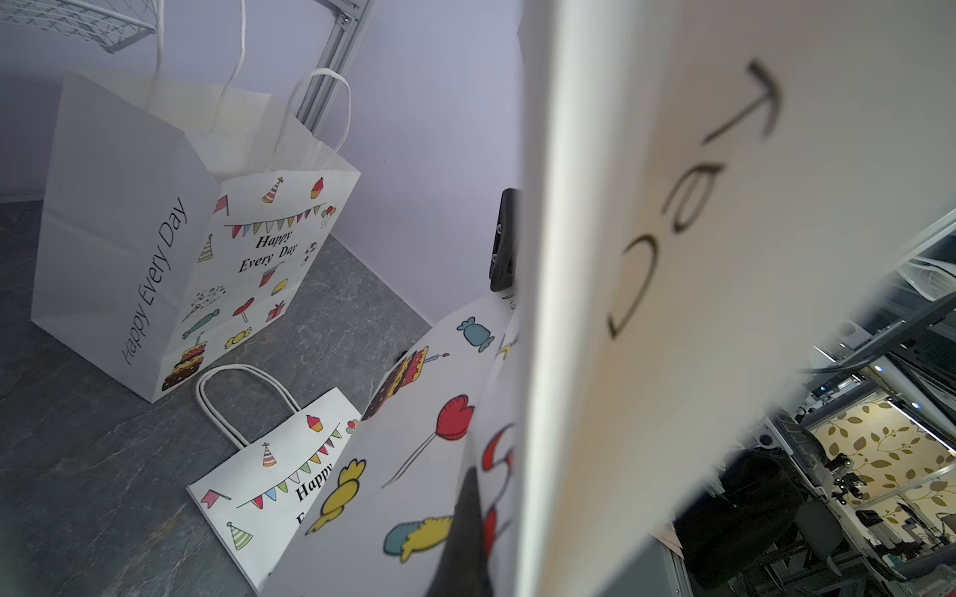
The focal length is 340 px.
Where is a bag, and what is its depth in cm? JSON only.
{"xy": [197, 193], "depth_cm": 27.5}
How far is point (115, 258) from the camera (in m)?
0.310
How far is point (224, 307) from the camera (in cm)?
37.7
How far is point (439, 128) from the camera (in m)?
0.689
